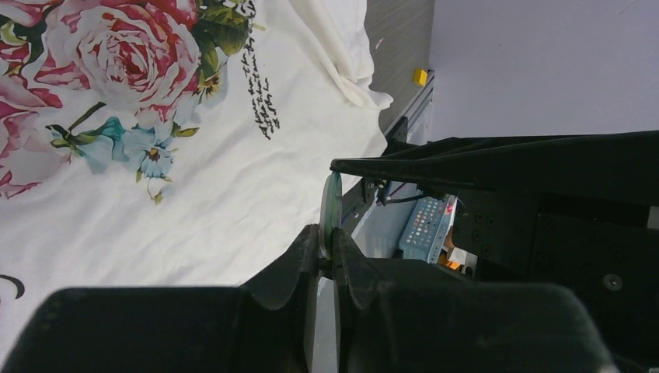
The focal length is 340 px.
Operator: Which of these two is further from the camera: the surface at (486, 232), the surface at (399, 120)?
Robot: The surface at (399, 120).
Operator: Which of these two is further from the camera: the surface at (492, 196), the surface at (582, 199)?
Robot: The surface at (492, 196).
Operator: Which of these two is further from the camera: the surface at (39, 127), the surface at (131, 90)?
Robot: The surface at (131, 90).
Operator: From where this photo was taken, how far away is the surface at (91, 48)?
Robot: About 160 millimeters.
Operator: What is the Euclidean distance between the surface at (131, 90) and the surface at (91, 48)?
Robot: About 26 millimeters.
Operator: Kindly provide the distance between the surface at (399, 120) and the surface at (486, 232).
Robot: About 503 millimeters.
